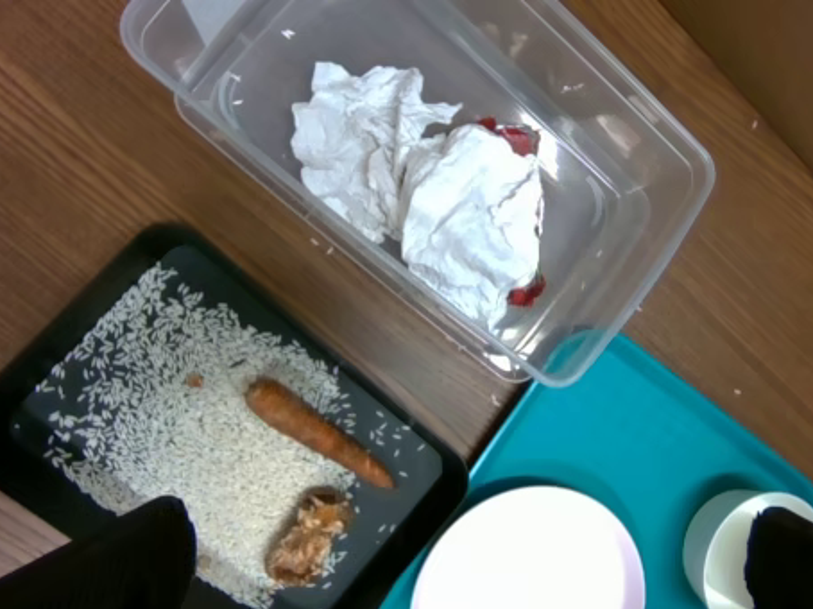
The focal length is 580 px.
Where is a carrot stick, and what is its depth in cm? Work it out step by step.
Position in the image: (278, 405)
Endpoints: (249, 386), (392, 488)
Apparent span = √((392 - 249)² + (488 - 386)²) = 176 px
Physical span ≈ 12.2 cm
Distance = focal length × physical span / apparent span = 580 × 12.2 / 176 = 40.2 cm
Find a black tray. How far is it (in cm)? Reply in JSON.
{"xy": [2, 430], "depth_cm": 36.3}
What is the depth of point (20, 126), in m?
0.366
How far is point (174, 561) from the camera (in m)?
0.090
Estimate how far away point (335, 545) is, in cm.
41.3
